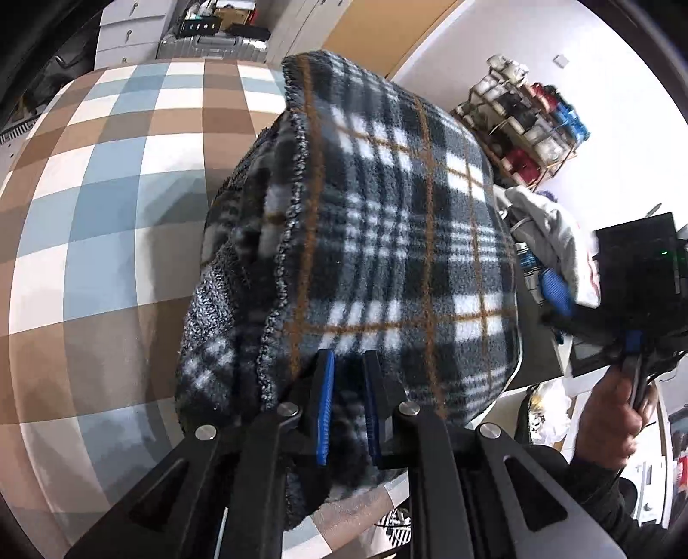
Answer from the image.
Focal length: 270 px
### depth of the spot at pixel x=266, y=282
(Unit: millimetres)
The camera is 96 millimetres from the spot at pixel x=266, y=282.

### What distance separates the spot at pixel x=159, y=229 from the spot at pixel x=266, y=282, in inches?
It's about 6.0 inches.

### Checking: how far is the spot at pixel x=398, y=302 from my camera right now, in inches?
4.9 inches, roughly.

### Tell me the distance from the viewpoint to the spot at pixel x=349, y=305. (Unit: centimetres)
It's roughly 11.0 centimetres from the lens.

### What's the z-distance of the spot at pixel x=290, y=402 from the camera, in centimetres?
The spot at pixel x=290, y=402 sits about 8.2 centimetres away.

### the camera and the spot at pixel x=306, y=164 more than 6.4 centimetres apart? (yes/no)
yes

